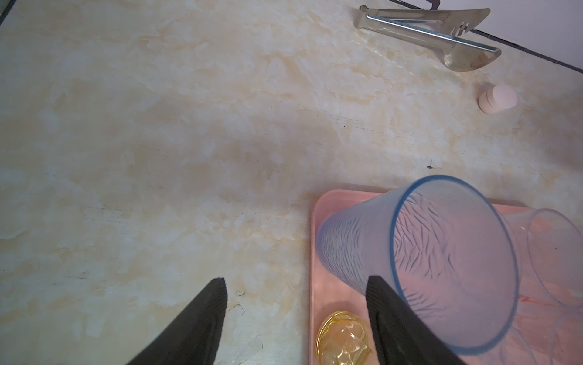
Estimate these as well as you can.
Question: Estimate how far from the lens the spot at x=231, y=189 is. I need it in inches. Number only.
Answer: 9.0

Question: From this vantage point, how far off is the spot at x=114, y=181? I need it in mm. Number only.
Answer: 203

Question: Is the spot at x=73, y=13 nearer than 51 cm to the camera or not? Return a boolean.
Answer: True

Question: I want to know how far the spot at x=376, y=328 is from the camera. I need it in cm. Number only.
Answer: 8.5

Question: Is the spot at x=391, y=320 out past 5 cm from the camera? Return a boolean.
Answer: True

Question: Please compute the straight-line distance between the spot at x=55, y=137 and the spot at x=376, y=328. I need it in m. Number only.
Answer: 0.310

